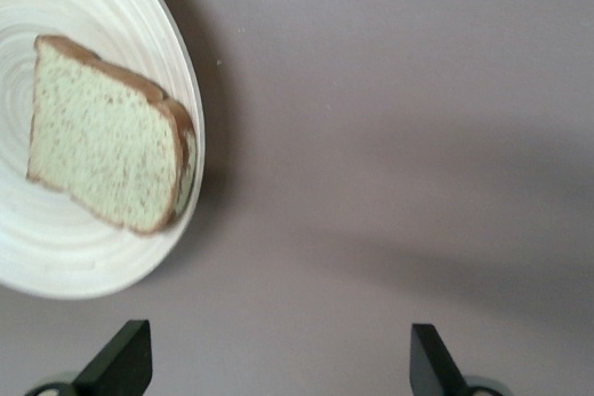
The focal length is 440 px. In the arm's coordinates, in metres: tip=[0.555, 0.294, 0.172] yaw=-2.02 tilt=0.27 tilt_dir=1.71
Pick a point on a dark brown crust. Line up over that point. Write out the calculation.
Dark brown crust: pixel (177, 117)
Spot straight below the gripper: (348, 192)
Error right in the image ≈ -0.106 m
Error up in the image ≈ 0.060 m
Image right, in the arm's axes = (cos(yaw), sin(yaw)) = (cos(-2.02), sin(-2.02)) = (-0.434, -0.901)
Image up, in the arm's axes = (-sin(yaw), cos(yaw)) = (0.901, -0.434)
Move = error right * image right + error up * image up = -0.106 * (-0.434, -0.901) + 0.060 * (0.901, -0.434) = (0.100, 0.069) m
Goal = tip + move = (0.555, 0.294) + (0.100, 0.069) = (0.655, 0.363) m
Distance to move = sqrt(0.100^2 + 0.069^2) = 0.121 m
Already lined up (within 0.02 m)? 0.121 >= 0.02, so no
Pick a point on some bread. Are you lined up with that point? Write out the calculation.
Bread: pixel (111, 143)
Spot straight below the gripper: (348, 192)
Error right in the image ≈ -0.168 m
Error up in the image ≈ 0.038 m
Image right, in the arm's axes = (cos(yaw), sin(yaw)) = (cos(-2.02), sin(-2.02)) = (-0.434, -0.901)
Image up, in the arm's axes = (-sin(yaw), cos(yaw)) = (0.901, -0.434)
Move = error right * image right + error up * image up = -0.168 * (-0.434, -0.901) + 0.038 * (0.901, -0.434) = (0.107, 0.135) m
Goal = tip + move = (0.555, 0.294) + (0.107, 0.135) = (0.662, 0.429) m
Distance to move = sqrt(0.107^2 + 0.135^2) = 0.172 m
Lined up (within 0.02 m)? 0.172 >= 0.02, so no
